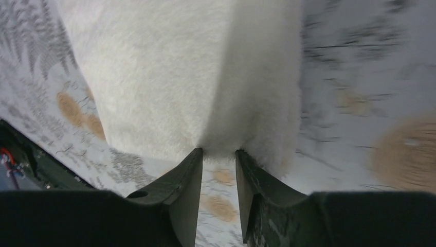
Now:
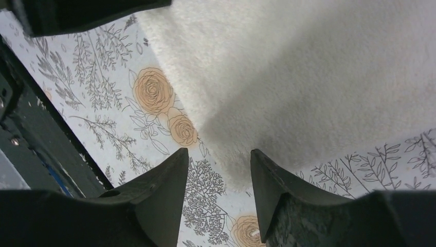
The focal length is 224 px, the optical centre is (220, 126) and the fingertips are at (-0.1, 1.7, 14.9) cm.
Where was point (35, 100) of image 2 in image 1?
[38, 152]
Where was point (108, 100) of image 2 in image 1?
[60, 130]
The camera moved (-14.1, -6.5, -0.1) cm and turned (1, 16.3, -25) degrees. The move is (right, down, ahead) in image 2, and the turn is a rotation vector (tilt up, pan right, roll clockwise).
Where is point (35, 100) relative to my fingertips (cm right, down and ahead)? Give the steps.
In image 1: (38, 152)
Lens distortion: small
Corrected for the turn = (38, 152) rotated by (-1, -16.3, 25) degrees = (-94, 41)
Parallax in x = -94 - 35 = -129 px
Pixels from centre = -94 - 220 = -314 px
Depth = (focal length × move right - pixels from centre × move ahead) / parallax = (224 × (-14.1) - (-314) × (-0.1)) / (-129) = (-3158.4 - 31.4) / (-129) = -3189.8 / (-129) = 24.7 cm
Right of the camera ≈ -20.7 cm
Down from the camera ≈ -2.9 cm
From the fingertips = (right, down, depth) - fingertips = (-20.7, -2.9, 24.7) - (-0.1, 1.7, 14.9) = (-20.6, -4.6, 9.8) cm
Between the fingers? no
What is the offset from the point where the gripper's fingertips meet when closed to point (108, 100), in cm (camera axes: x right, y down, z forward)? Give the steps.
In image 1: (60, 130)
Lens distortion: small
Corrected for the turn = (60, 130) rotated by (-1, -16.3, 25) degrees = (-43, 30)
Parallax in x = -43 - 108 = -151 px
Pixels from centre = -43 - 220 = -263 px
Depth = (focal length × move right - pixels from centre × move ahead) / parallax = (224 × (-14.1) - (-263) × (-0.1)) / (-151) = (-3158.4 - 26.3) / (-151) = -3184.7 / (-151) = 21.1 cm
Right of the camera = (x - centre x) × depth / focal length = (108 - 220) × 21.1 / 224 = -10.6 cm
Down from the camera = (y - centre y) × depth / focal length = (100 - 126) × 21.1 / 224 = -2.4 cm
From the fingertips = (right, down, depth) - fingertips = (-10.6, -2.4, 21.1) - (-0.1, 1.7, 14.9) = (-10.5, -4.1, 6.2) cm
Between the fingers? no
